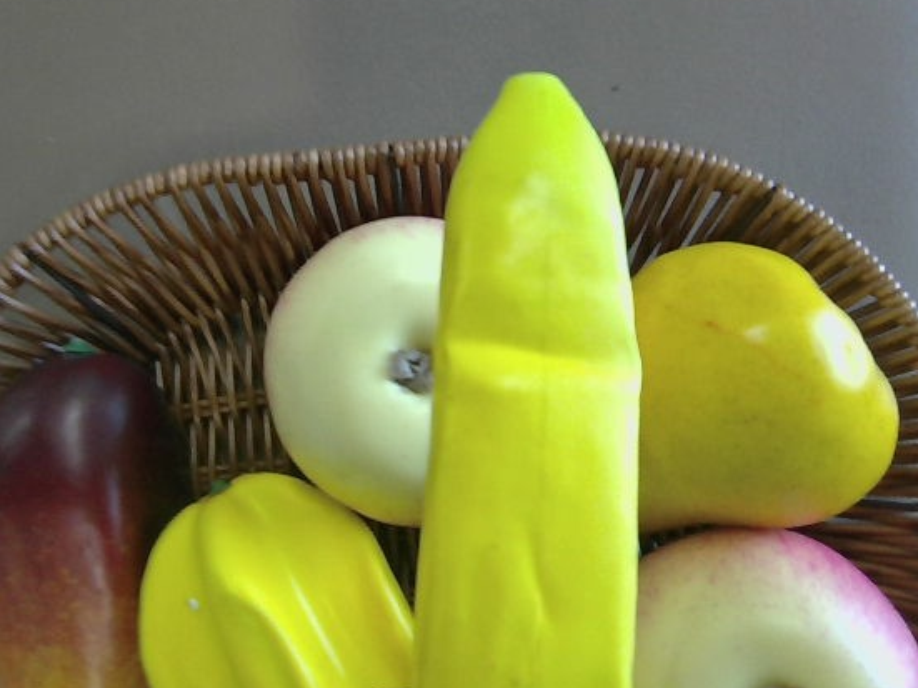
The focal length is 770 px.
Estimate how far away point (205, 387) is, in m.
0.250
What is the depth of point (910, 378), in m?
0.229
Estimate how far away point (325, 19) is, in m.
0.301
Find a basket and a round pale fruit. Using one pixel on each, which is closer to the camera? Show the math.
Basket: at (167, 270), depth ≈ 24.8 cm
Round pale fruit: at (352, 322), depth ≈ 20.1 cm
Depths: 20.1 < 24.8
Closer: round pale fruit
